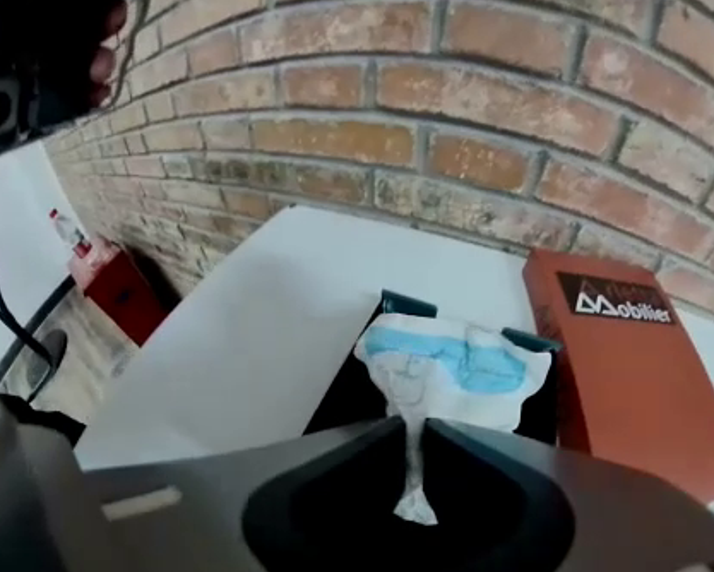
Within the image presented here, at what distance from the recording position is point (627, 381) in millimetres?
115

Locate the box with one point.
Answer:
(341, 396)

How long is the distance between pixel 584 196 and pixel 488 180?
0.10 m

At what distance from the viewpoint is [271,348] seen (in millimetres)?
221

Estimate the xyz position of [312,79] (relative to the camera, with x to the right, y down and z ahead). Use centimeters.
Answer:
(-5.9, -22.7, 25.2)

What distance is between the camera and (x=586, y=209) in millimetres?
197

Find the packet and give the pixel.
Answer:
[454,363]

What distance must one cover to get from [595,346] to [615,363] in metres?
0.02

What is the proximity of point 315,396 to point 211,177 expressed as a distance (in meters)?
0.44

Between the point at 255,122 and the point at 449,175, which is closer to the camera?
the point at 449,175

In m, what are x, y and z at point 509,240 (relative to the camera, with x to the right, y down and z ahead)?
(0.177, -0.056, 0.268)

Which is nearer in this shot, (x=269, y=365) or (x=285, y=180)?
(x=269, y=365)

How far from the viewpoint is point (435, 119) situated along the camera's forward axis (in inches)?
8.80

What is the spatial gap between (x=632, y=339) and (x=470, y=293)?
157 millimetres

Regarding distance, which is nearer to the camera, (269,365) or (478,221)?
(269,365)

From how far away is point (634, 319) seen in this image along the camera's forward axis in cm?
14.7

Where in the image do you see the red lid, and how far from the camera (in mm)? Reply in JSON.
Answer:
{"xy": [637, 374], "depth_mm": 116}

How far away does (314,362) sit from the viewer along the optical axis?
0.21 meters

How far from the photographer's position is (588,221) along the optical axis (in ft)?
0.67

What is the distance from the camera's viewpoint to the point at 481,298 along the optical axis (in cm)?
23.3
